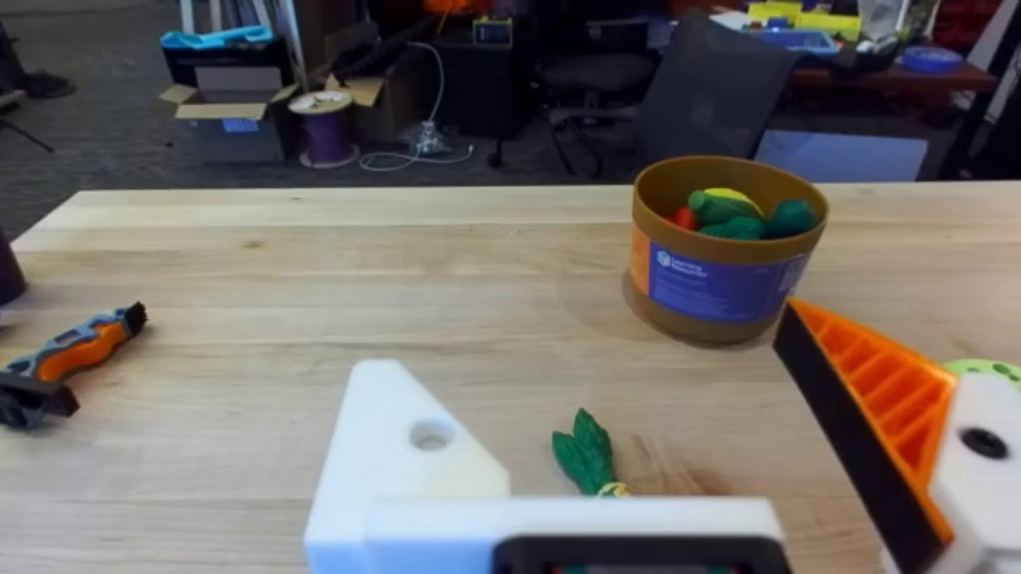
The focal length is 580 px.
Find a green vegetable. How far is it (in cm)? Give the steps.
Pixel: (587, 455)
Edges: (561, 466), (612, 449)
Apparent size = √((612 - 561)² + (466 - 449)²) = 54 px
Actual size ≈ 3.3 cm
Distance = focal length · actual size / apparent size = 580 · 3.3 / 54 = 35.4 cm
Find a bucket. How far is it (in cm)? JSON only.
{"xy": [726, 247], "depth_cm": 37.6}
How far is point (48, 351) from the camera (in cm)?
40.4
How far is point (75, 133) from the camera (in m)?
3.297
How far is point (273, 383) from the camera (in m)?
0.414
